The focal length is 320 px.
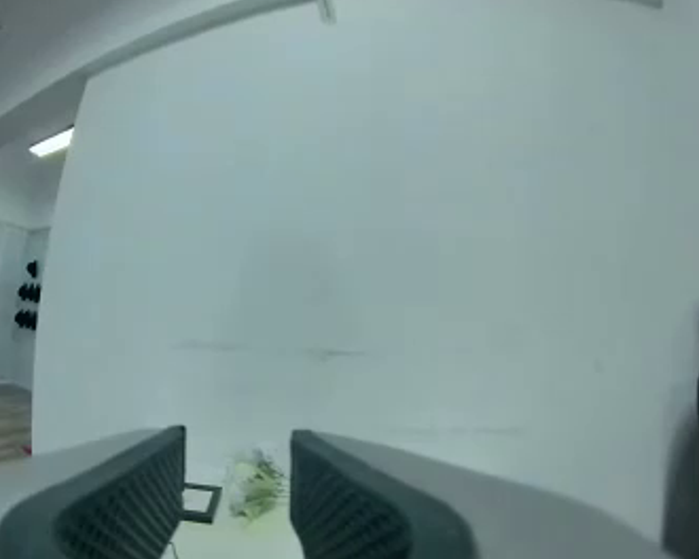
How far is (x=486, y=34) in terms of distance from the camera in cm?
78.6

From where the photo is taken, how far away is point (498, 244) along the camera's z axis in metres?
0.690

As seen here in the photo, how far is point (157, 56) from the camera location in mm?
881

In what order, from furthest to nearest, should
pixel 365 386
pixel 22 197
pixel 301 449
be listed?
pixel 22 197
pixel 365 386
pixel 301 449

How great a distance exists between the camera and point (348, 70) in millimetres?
792

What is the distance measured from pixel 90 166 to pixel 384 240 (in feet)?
3.313

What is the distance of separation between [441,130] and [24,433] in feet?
11.402

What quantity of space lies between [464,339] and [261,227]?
50.6 cm

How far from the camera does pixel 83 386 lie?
68.9 centimetres

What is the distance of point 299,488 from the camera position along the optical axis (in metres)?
0.100

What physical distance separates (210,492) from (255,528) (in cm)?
12.7

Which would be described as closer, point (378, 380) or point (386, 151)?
point (378, 380)

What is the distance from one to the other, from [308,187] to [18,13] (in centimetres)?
309.8

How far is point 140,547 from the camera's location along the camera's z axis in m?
0.068

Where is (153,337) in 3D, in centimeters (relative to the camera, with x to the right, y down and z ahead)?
(-49.2, 15.8, 70.4)

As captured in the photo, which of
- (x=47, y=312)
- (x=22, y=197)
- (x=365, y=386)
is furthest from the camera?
(x=22, y=197)

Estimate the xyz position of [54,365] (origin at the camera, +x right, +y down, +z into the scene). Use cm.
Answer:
(-90.9, 29.5, 70.4)

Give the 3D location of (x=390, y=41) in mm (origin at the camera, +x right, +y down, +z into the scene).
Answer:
(155, -653, 801)

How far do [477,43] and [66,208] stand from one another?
1397mm

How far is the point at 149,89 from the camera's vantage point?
33.55 inches

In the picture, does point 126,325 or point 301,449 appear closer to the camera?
point 301,449

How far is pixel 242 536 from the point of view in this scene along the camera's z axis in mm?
402

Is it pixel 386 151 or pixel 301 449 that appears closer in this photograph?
pixel 301 449
